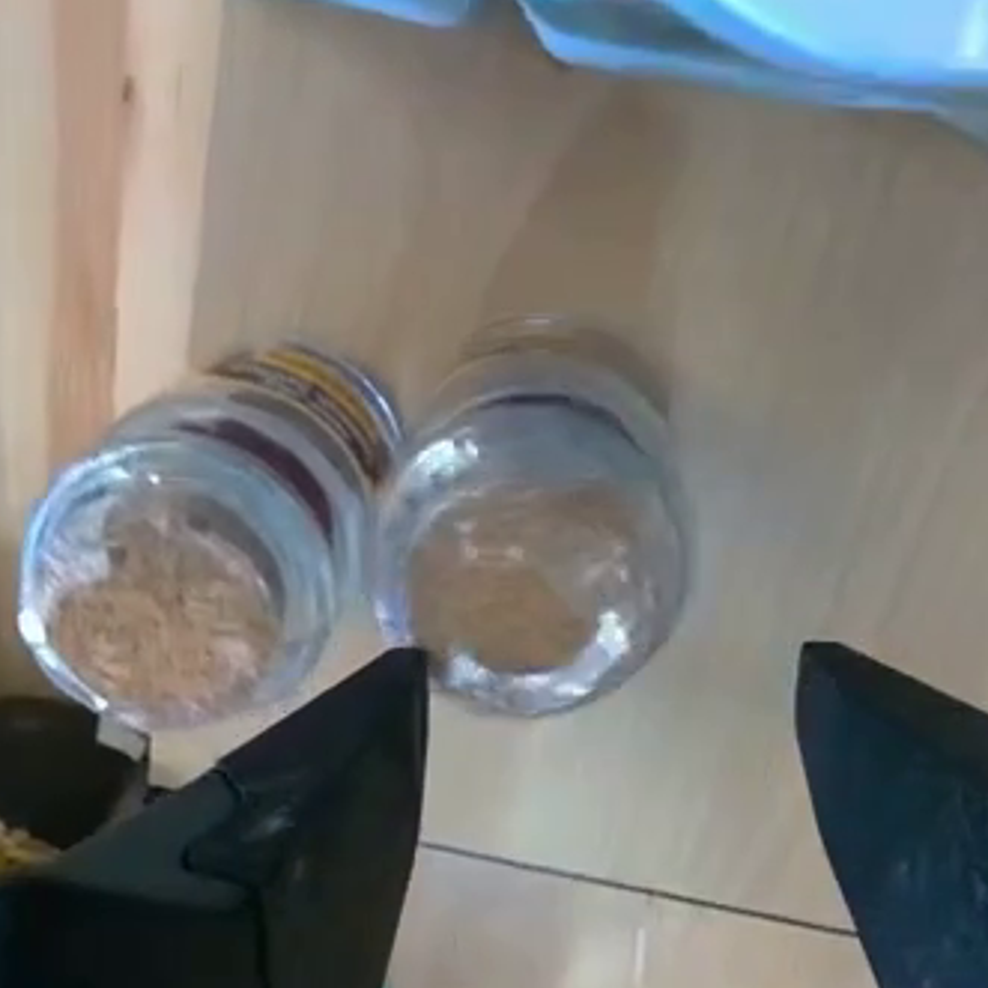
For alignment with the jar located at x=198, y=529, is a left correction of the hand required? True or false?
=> true
